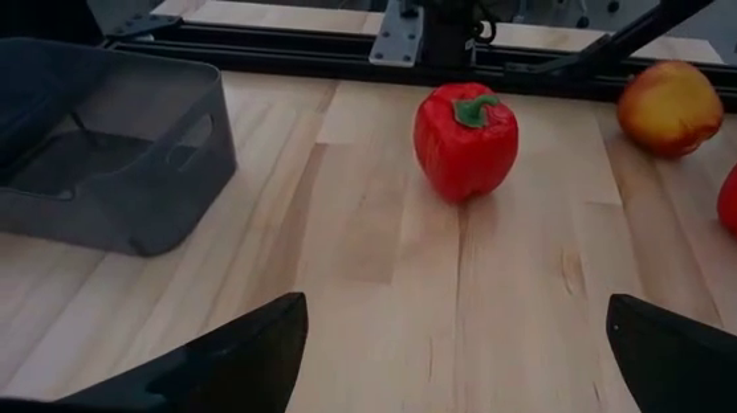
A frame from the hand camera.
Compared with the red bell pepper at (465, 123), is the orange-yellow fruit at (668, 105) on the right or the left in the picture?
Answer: Right.
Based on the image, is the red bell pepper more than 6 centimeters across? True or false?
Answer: True.
